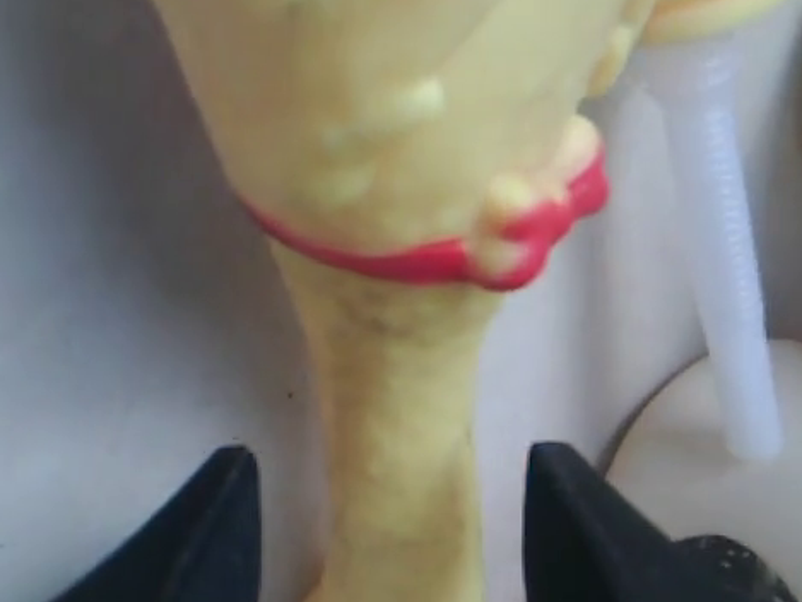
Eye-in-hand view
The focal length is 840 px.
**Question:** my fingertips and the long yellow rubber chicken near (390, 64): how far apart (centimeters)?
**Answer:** 6.6 cm.

